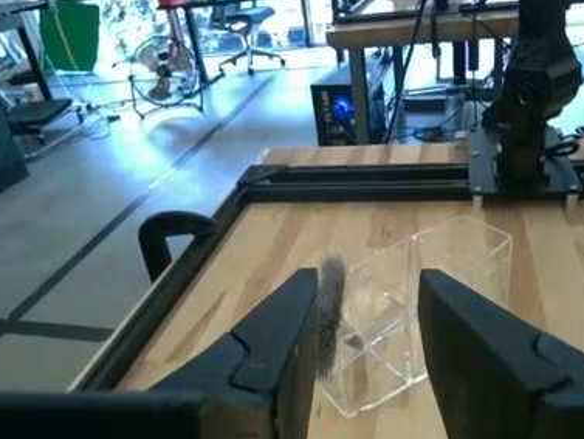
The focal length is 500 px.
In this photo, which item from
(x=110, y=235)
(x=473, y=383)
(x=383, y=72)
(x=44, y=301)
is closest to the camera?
(x=473, y=383)

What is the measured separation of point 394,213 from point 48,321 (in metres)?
1.752

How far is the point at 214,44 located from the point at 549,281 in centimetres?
462.2

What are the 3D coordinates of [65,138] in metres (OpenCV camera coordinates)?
(-1.719, -0.617, 3.927)

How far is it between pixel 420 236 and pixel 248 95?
3895mm

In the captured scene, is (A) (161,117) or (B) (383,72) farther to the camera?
(A) (161,117)

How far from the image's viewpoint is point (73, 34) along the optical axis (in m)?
4.281

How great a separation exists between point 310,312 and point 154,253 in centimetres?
56.6

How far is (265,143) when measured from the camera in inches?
127.72

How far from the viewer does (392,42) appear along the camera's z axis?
175.4 cm

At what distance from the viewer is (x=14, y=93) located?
4.335m

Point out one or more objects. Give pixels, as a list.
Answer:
- holder (408, 309)

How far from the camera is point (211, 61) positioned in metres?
4.692

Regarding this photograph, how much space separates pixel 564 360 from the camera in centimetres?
6.5

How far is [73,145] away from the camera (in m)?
3.846

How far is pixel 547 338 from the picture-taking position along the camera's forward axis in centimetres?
7.2

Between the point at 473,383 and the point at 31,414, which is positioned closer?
the point at 31,414

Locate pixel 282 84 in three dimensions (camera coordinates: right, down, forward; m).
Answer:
(-0.075, -1.188, 4.410)
